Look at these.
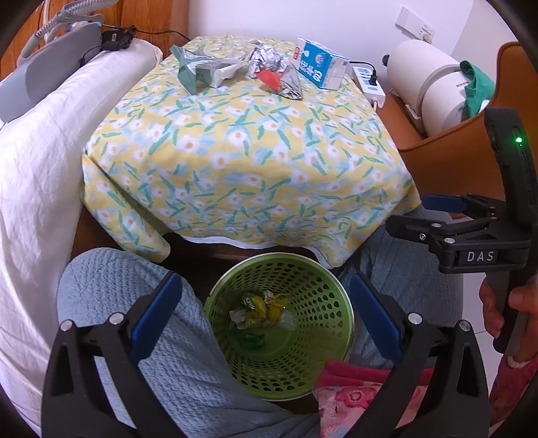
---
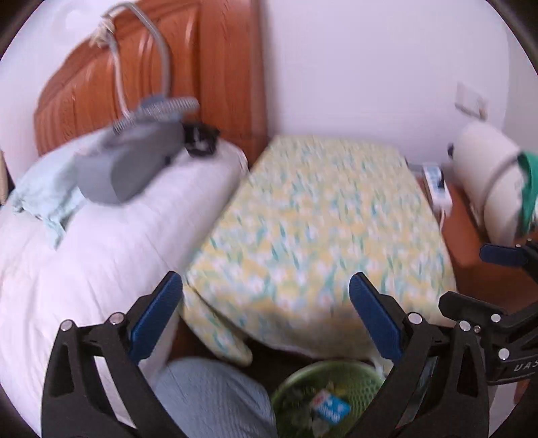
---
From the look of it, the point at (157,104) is 27.5 cm from the camera.
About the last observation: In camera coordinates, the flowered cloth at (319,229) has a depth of 30.7 cm.
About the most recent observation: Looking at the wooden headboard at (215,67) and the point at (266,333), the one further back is the wooden headboard at (215,67).
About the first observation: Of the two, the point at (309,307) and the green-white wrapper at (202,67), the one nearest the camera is the green-white wrapper at (202,67).
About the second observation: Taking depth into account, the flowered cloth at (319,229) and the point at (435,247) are 20.7 cm apart.
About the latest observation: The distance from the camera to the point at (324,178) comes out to 41.1 cm.
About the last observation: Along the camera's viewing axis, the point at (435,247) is 25.4 cm out.
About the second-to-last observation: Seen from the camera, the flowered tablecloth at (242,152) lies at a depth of 18.8 cm.
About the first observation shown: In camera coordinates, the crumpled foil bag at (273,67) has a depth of 24.8 cm.
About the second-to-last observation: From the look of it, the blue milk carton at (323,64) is 24.6 cm from the camera.
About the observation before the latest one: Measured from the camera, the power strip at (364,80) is 40.4 cm away.
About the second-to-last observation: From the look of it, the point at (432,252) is 9.8 cm from the camera.
